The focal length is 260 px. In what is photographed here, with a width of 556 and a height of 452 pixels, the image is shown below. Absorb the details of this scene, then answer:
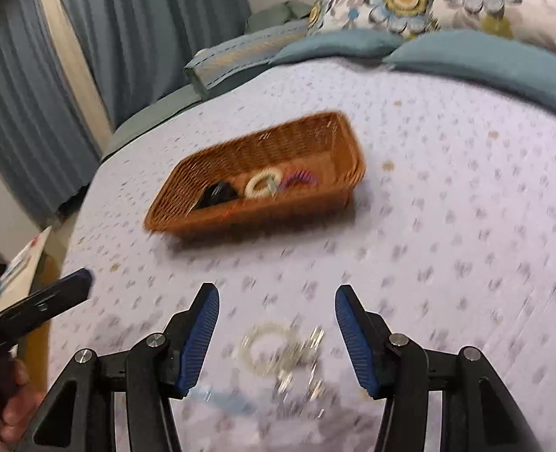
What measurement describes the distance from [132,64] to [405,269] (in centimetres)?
245.1

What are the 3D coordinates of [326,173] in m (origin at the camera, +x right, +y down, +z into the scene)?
(0.066, -0.072, 0.345)

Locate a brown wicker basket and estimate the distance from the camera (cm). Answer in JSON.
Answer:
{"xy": [313, 139], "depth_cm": 38.5}

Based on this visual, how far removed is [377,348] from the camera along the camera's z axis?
0.074 meters

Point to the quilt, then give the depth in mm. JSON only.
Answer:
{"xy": [470, 216], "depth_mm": 223}

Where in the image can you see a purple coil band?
[300,181]

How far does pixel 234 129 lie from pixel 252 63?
71.5 centimetres

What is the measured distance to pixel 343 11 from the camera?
31.45 inches

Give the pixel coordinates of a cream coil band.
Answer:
(264, 186)

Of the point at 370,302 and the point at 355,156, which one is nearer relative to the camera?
the point at 370,302

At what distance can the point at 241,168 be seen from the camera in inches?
16.75

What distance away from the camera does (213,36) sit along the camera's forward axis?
1870mm

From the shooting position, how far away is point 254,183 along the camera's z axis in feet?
1.178

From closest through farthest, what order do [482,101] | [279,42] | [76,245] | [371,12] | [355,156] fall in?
[355,156] < [482,101] < [76,245] < [371,12] < [279,42]

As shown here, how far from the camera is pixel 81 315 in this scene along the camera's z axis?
29.4cm

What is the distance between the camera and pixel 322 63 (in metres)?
0.789

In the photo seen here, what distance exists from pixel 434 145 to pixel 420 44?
43.4 centimetres

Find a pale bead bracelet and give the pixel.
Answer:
(266, 350)

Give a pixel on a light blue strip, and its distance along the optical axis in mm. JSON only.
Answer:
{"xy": [224, 401], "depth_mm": 173}

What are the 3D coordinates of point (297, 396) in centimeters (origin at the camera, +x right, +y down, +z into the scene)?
(1.4, 12.7, 16.4)

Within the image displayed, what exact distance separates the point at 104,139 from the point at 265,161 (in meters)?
2.091

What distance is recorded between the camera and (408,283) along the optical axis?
201mm

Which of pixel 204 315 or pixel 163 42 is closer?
pixel 204 315
